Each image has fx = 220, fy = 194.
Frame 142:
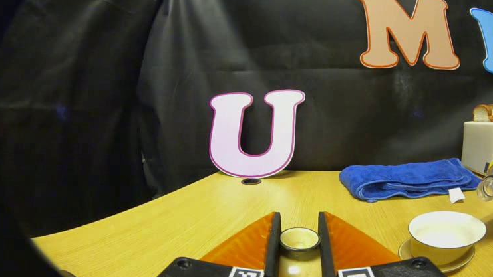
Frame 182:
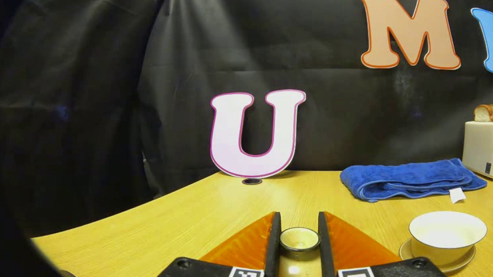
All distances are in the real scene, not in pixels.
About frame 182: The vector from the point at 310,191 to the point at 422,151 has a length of 41.3 centimeters.
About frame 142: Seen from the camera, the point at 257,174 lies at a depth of 61.1 centimeters.
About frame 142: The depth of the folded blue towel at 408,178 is 37.8 centimeters.
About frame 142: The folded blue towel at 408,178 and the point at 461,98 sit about 40.8 centimeters from each other.
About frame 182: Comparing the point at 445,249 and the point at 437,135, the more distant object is the point at 437,135.
